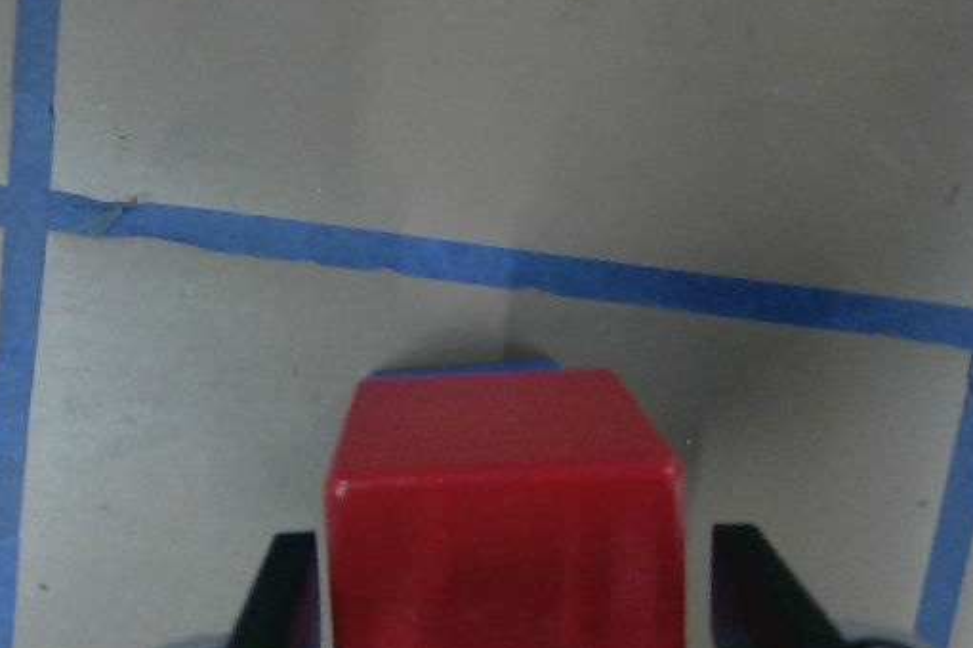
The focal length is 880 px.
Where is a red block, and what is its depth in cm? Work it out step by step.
Pixel: (508, 534)
Endpoints: (329, 537), (682, 537)
Size in pixels = 682 - 329 = 353 px
Physical size: about 5.2 cm
Distance = focal length * physical size / size in pixels = 880 * 5.2 / 353 = 13.0 cm
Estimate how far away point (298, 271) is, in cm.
21.3
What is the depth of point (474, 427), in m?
0.15
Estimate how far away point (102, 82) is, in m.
0.21
